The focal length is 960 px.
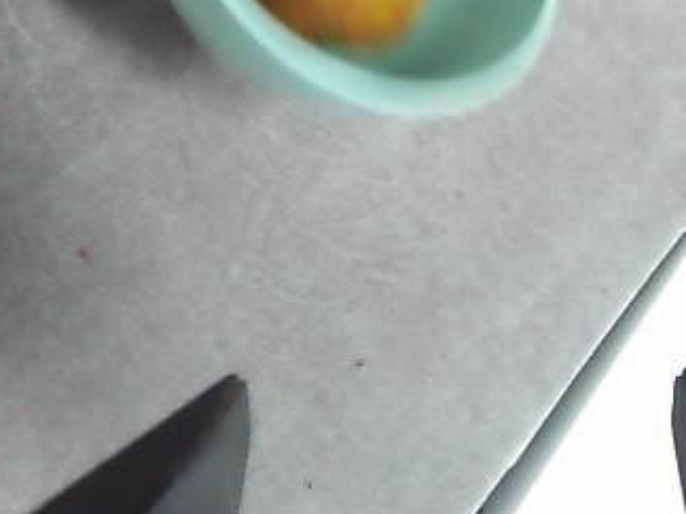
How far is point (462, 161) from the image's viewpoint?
35.9 centimetres

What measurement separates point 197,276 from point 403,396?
0.079 metres

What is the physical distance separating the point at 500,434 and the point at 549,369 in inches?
1.29

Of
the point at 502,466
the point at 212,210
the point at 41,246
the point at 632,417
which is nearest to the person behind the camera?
the point at 41,246

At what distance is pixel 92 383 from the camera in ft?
0.946

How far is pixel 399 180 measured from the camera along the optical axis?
1.135ft

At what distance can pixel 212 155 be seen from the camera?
1.045 feet

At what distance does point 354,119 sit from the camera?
1.128 ft

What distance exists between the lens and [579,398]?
356 millimetres

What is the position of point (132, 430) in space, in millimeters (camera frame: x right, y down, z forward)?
(-59, 49, 290)

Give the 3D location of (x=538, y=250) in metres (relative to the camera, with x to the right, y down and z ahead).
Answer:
(0.075, -0.002, 0.364)

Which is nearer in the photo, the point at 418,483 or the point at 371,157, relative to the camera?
the point at 418,483

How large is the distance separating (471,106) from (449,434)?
0.125 metres

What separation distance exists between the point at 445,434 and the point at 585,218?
108 millimetres

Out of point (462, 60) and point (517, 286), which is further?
point (517, 286)

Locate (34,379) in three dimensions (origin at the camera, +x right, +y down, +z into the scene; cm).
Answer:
(-8.4, 3.3, 28.3)

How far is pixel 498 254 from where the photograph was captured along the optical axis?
356mm

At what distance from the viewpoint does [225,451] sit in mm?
114

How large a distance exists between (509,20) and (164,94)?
114 millimetres

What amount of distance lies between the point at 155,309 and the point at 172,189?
0.126 feet

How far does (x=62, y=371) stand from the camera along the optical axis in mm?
286

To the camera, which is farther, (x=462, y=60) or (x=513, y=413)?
(x=513, y=413)

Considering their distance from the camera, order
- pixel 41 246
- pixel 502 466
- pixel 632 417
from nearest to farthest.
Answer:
pixel 41 246, pixel 502 466, pixel 632 417
